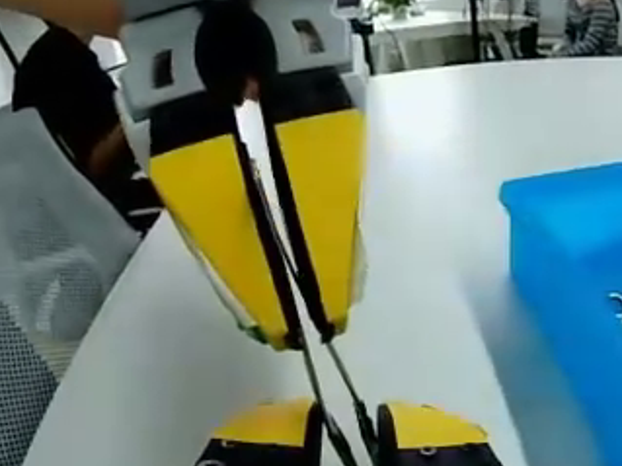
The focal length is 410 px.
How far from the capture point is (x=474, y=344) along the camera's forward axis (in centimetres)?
17.5

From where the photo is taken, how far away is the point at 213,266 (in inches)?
2.90

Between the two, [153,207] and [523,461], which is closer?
[523,461]

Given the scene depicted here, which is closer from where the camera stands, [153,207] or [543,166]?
[543,166]

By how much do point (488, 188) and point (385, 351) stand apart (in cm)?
17.4

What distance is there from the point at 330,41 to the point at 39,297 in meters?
0.282

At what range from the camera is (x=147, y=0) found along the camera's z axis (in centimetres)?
12.6

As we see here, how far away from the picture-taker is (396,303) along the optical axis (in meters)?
0.212

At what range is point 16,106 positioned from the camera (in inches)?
25.46

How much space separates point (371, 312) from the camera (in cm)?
21.0

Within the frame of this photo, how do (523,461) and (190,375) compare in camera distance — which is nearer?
(523,461)

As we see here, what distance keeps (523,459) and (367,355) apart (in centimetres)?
8.7

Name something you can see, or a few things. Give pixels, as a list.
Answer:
- thin tweezers [348, 377]

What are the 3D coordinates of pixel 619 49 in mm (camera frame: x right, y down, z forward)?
(1567, -944, 1524)

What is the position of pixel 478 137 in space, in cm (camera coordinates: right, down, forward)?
(17.1, -9.8, 38.9)

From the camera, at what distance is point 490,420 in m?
0.138

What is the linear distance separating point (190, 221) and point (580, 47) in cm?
221.3

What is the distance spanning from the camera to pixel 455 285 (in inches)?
8.36
